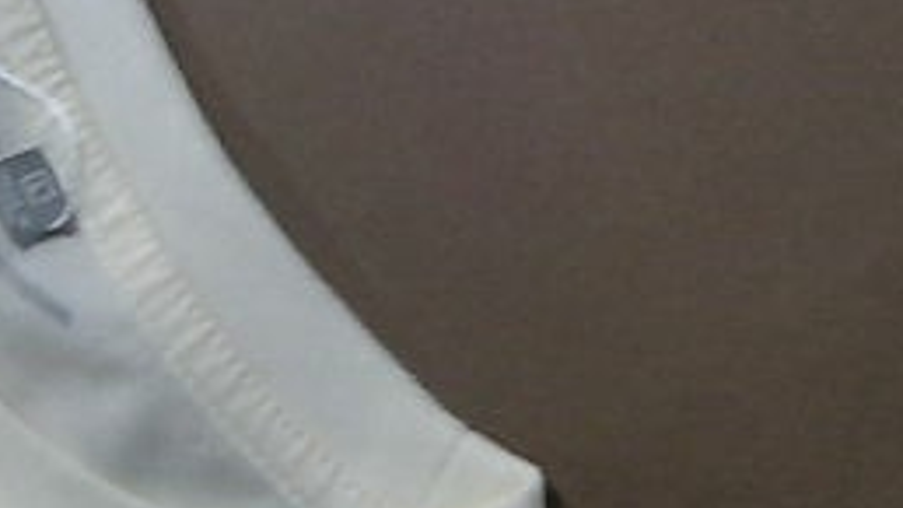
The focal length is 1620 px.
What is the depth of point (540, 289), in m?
0.250
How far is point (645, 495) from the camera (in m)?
0.246
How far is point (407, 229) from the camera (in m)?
0.256
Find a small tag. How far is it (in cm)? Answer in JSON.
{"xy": [26, 187], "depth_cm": 27.1}
